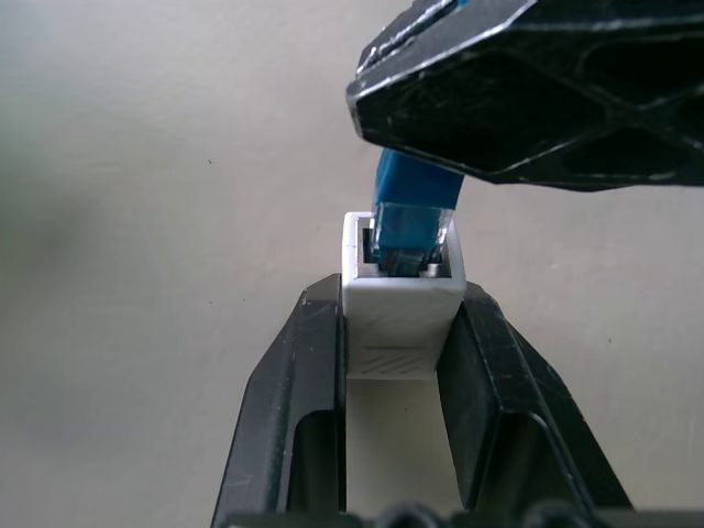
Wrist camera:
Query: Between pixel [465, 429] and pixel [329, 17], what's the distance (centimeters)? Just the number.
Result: 13.7
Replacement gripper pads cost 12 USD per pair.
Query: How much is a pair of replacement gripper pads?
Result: 12 USD
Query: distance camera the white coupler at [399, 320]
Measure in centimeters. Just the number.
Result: 7.9
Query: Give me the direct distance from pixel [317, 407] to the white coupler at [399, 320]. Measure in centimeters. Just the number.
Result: 2.5
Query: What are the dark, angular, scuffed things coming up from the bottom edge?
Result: They're the black fingers of a gripper.
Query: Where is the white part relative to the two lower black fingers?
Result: Between them
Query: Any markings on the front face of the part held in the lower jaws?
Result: It has a set of short diagonal ridges or lines near its bottom edge.
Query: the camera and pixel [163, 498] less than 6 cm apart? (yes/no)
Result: no
